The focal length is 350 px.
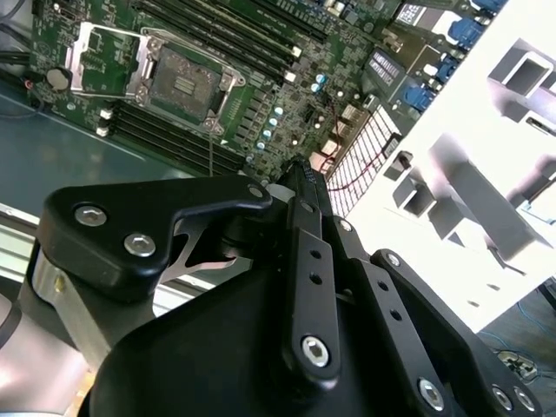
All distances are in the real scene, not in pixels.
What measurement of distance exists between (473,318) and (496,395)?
52.8 cm

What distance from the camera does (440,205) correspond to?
408 mm

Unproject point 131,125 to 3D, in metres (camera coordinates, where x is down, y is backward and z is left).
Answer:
(-0.083, -0.354, 0.150)

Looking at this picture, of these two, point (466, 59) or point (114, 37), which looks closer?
point (466, 59)

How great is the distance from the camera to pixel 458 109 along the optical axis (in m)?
0.184

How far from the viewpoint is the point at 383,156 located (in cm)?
21.7

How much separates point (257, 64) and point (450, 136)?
215 millimetres

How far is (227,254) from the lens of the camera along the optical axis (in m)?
0.113

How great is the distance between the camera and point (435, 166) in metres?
0.383

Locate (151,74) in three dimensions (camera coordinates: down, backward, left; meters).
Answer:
(-0.124, -0.323, 0.118)

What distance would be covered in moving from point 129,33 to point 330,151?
0.202 m

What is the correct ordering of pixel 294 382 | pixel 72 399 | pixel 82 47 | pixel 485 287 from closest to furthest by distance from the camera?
1. pixel 294 382
2. pixel 82 47
3. pixel 72 399
4. pixel 485 287

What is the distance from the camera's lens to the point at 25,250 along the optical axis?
0.263 meters

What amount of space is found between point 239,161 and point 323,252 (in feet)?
0.940

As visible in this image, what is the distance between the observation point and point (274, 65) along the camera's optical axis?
1.037 feet

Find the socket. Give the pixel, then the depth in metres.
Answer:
(182, 82), 0.329 metres

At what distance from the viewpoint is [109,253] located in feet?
0.231

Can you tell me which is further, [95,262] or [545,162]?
[545,162]
